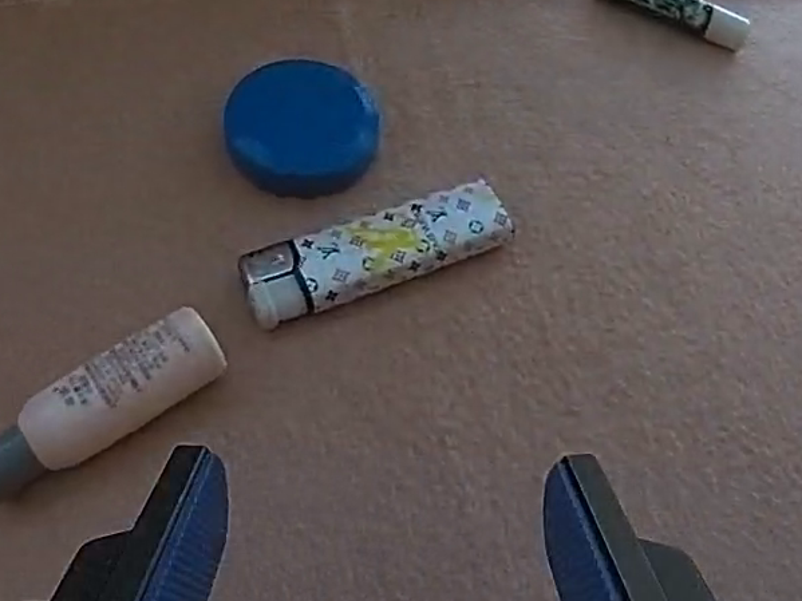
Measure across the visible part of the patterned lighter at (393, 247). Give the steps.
Actual size ≈ 8.2 cm
Opposite edges: (249, 296), (506, 210)
Apparent size = √((506 - 249)² + (296 - 210)²) = 271 px
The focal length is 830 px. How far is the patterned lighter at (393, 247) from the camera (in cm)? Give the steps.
Depth = focal length × actual size / apparent size = 830 × 8.2 / 271 = 25.1 cm
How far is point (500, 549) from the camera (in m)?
0.20
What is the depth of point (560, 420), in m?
0.23
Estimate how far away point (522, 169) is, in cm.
27.4
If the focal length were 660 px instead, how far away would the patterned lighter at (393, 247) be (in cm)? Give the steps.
Depth = focal length × actual size / apparent size = 660 × 8.2 / 271 = 20.0 cm
